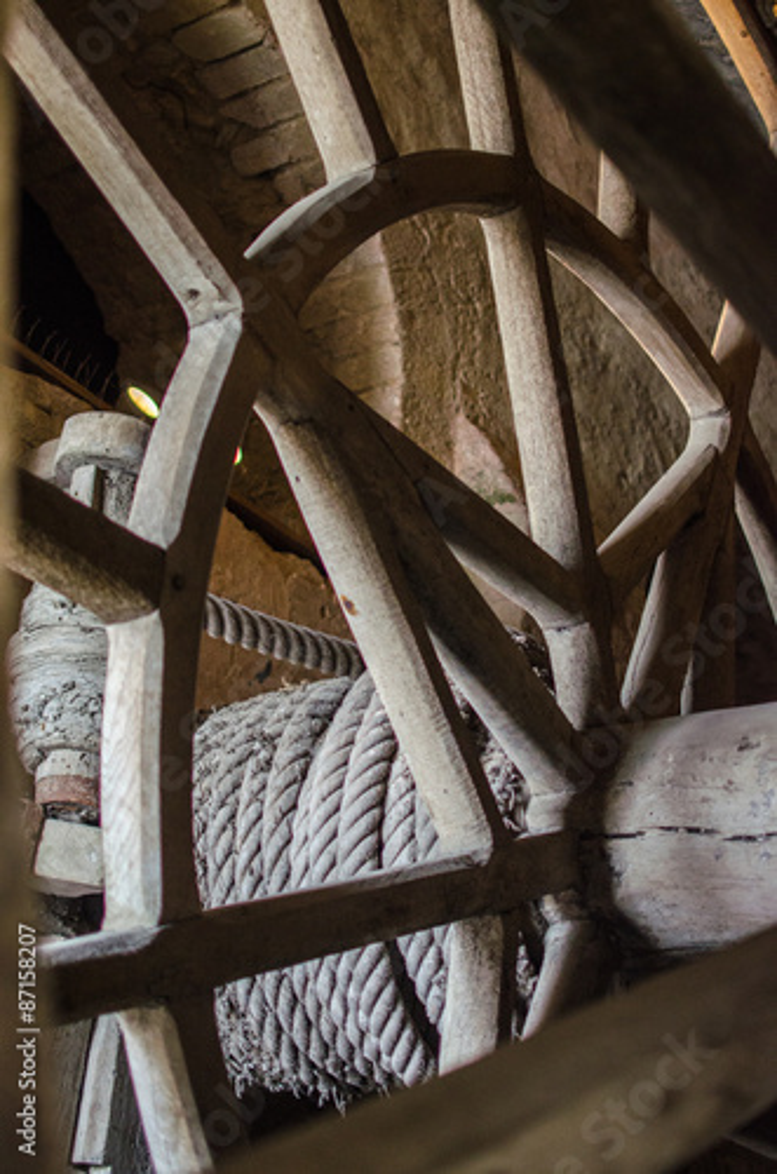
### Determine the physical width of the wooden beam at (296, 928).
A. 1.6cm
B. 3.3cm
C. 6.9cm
C.

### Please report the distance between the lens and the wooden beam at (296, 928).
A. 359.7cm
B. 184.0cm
B.

